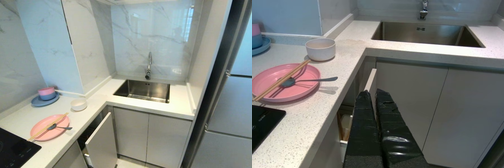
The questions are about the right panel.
(1) Would the white bowl at (320, 49) go between two walls 0.081 meters apart? Answer in JSON.
Solution: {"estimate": false}
(2) how far the counter at (294, 141) from the white bowl at (320, 49)
Use m. Answer in JSON.
Solution: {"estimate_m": 0.373}
(3) How far is the counter at (294, 141) from me, looking through this camera? Use m. Answer in JSON.
Solution: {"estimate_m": 0.378}
